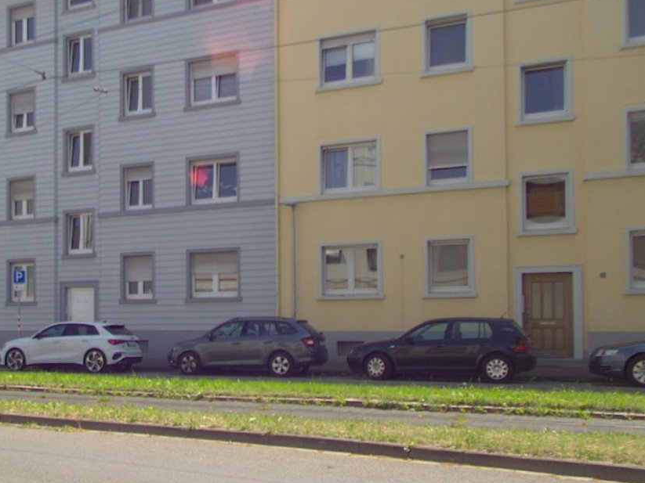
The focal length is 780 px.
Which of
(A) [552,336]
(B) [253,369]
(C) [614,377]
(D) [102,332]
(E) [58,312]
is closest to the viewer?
(C) [614,377]

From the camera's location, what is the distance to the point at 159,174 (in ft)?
83.0

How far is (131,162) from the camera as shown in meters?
25.6

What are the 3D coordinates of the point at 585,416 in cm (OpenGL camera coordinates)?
(365, -245, -1213)

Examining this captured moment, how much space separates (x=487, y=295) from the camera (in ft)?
73.4

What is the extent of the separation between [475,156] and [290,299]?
639 cm

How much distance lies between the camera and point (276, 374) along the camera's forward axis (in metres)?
19.3

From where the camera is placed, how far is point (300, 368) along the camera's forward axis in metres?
19.2

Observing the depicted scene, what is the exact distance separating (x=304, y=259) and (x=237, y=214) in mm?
2542

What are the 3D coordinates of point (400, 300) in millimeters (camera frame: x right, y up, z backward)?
(2083, -1649, -22963)

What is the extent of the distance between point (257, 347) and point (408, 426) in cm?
852

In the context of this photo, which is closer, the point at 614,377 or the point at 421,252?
the point at 614,377

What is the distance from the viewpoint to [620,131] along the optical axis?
22.0m

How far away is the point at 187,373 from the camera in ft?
64.8

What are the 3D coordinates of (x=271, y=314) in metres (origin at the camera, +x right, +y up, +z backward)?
(-1.57, -2.13, -23.84)

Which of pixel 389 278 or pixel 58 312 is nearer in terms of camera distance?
pixel 389 278

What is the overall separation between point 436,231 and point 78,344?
10.4 metres

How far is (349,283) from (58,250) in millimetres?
10284

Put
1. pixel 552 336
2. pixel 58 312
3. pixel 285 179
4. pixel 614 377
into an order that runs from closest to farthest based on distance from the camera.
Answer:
pixel 614 377 < pixel 552 336 < pixel 285 179 < pixel 58 312

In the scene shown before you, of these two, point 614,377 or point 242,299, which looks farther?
point 242,299

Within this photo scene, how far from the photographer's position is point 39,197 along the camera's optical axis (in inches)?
1043

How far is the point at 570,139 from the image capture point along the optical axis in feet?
73.4

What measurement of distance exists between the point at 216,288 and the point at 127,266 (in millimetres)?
4629
